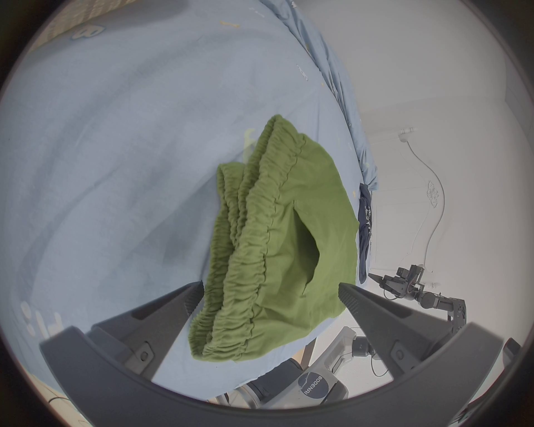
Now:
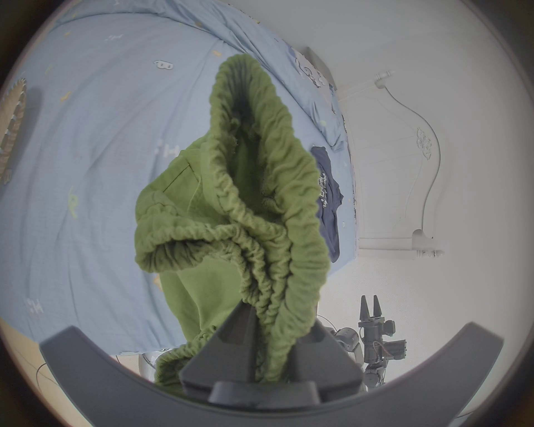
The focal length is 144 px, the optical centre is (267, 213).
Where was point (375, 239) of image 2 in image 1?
[384, 270]
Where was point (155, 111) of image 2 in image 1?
[308, 114]
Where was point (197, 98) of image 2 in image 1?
[323, 119]
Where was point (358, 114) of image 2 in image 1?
[381, 160]
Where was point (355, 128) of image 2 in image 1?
[377, 171]
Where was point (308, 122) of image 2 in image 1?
[358, 162]
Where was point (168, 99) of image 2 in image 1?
[312, 109]
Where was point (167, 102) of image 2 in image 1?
[312, 111]
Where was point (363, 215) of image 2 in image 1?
[376, 248]
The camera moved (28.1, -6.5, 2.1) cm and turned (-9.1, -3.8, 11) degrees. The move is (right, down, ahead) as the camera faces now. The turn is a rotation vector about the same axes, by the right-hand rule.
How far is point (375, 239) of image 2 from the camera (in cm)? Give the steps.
Match in image 1: (384, 270)
Lens distortion: too large to triangulate
Estimated depth: about 84.6 cm
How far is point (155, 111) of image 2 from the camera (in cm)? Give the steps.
Match in image 1: (308, 114)
Lens distortion: too large to triangulate
Estimated depth: about 20.3 cm
